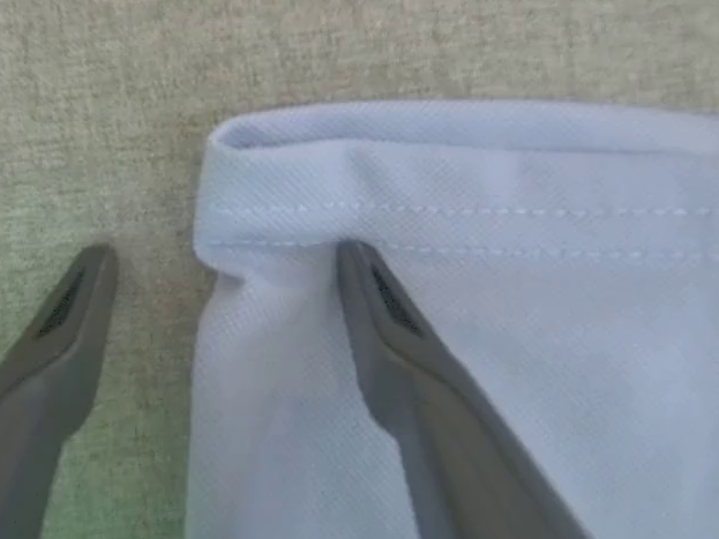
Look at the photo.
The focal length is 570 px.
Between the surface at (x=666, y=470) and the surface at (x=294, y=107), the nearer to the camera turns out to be the surface at (x=294, y=107).
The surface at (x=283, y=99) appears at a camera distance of 0.100 meters.
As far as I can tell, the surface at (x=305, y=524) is 0.108 meters from the camera.
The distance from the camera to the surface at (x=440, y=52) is 0.109 meters.
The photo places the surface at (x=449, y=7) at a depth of 0.108 meters.
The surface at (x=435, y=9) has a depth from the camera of 0.107 meters.
